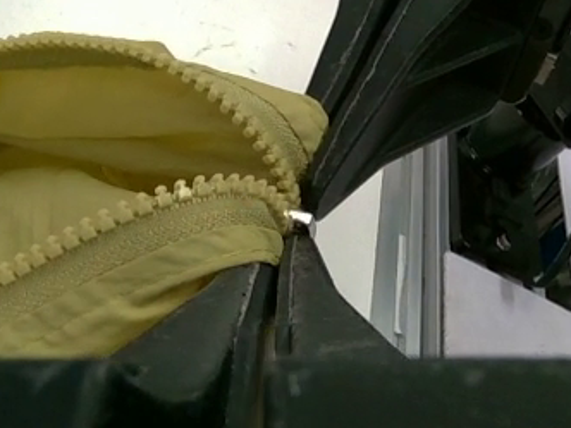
farther of point 69,244 and point 255,171 - point 255,171
camera depth of point 243,224 - 12.8 cm
point 40,418 range from camera - 3.6 cm
